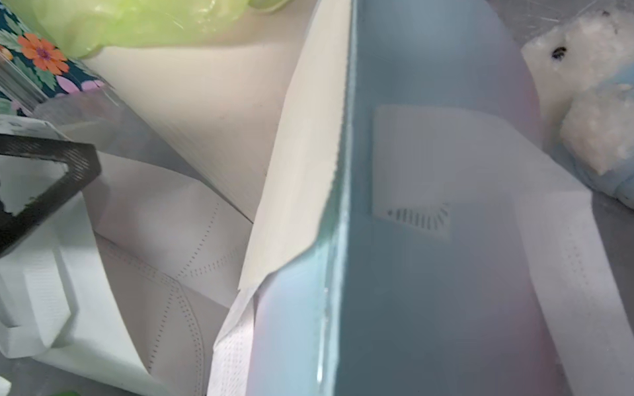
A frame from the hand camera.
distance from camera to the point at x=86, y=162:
8 inches
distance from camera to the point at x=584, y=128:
11 inches
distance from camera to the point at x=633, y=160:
11 inches
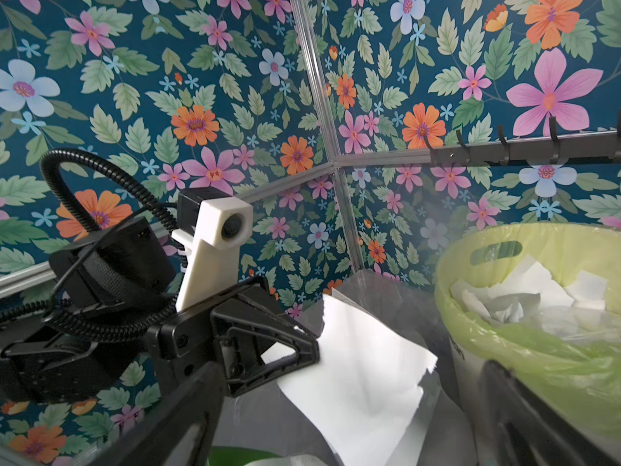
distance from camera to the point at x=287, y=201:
33 inches
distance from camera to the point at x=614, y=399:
6 inches
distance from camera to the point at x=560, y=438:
2 inches
